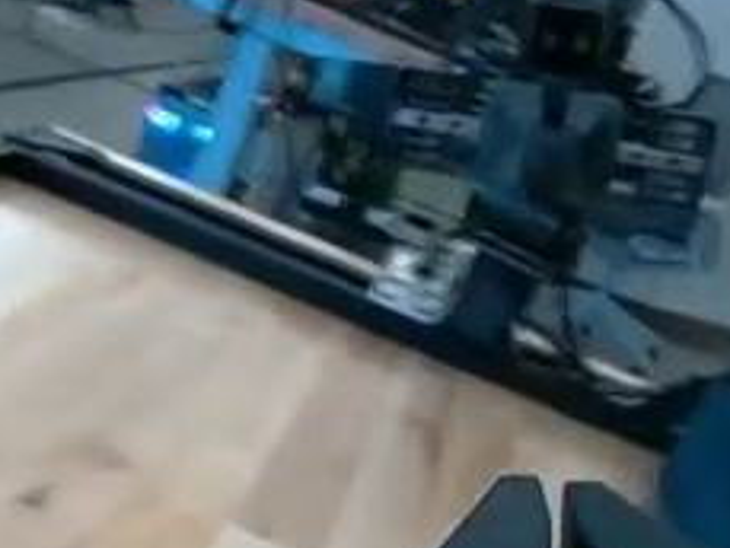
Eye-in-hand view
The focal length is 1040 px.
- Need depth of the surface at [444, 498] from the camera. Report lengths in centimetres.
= 57
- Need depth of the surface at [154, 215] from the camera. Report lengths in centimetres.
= 81
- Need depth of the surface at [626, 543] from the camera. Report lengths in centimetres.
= 8
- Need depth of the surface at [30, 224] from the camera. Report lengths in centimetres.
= 74
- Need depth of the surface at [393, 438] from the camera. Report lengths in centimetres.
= 62
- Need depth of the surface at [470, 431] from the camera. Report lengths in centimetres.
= 68
